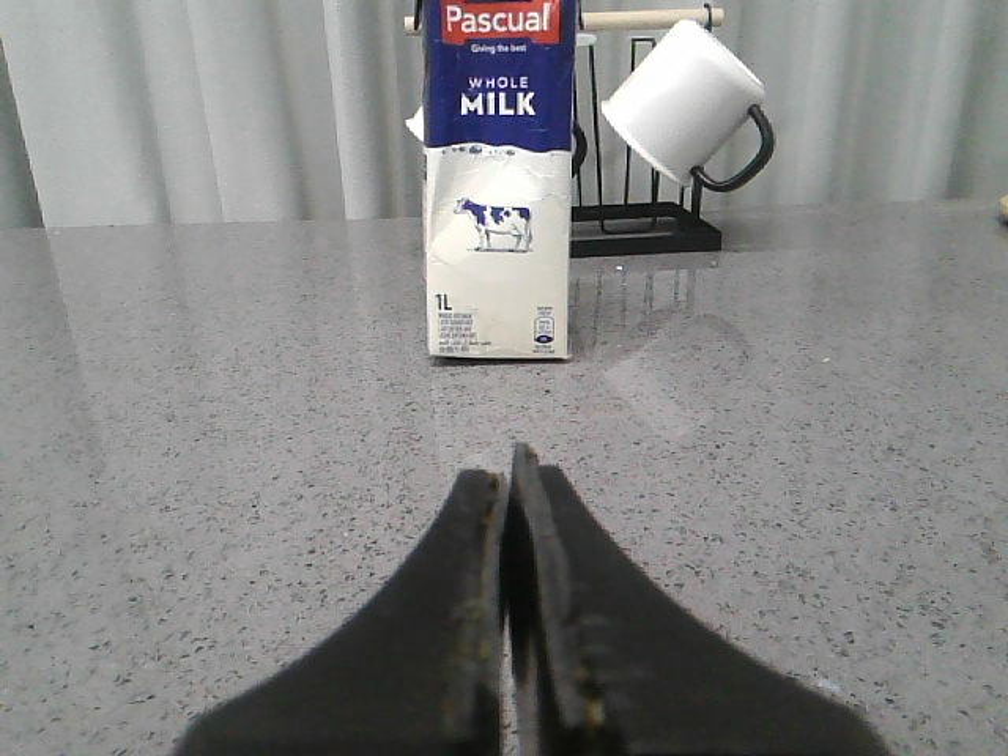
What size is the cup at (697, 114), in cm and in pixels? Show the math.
True span: about 11.5 cm
Opposite edges: (641, 63), (758, 171)
Span in the image = sqrt((758 - 641)^2 + (171 - 63)^2) = 159 px
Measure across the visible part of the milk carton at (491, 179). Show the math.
True span: about 7.1 cm
Opposite edges: (426, 179), (570, 179)
Span in the image = 570 - 426 = 144 px
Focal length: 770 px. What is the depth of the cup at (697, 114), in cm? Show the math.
Distance from the camera = focal length * true span / span in the image = 770 * 11.5 / 159 = 55.7 cm
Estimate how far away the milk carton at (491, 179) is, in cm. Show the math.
Distance from the camera = focal length * true span / span in the image = 770 * 7.1 / 144 = 38.0 cm
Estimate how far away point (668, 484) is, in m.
0.30
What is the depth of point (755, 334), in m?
0.44
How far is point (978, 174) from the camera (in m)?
0.79
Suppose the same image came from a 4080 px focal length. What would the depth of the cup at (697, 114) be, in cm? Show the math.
Distance from the camera = focal length * true span / span in the image = 4080 * 11.5 / 159 = 295.1 cm
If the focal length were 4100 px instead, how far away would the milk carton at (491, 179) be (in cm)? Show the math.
Distance from the camera = focal length * true span / span in the image = 4100 * 7.1 / 144 = 202.2 cm
